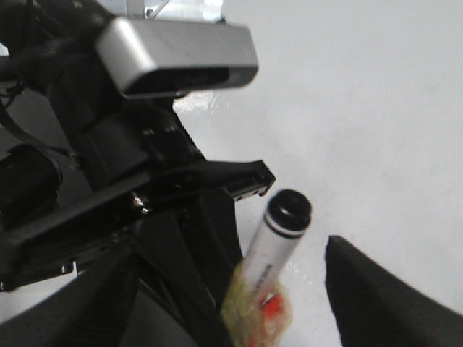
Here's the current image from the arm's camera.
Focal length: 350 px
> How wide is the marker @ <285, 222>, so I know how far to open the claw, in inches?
I'd say 0.5 in.
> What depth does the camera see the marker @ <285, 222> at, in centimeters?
I'd say 11.2 cm.
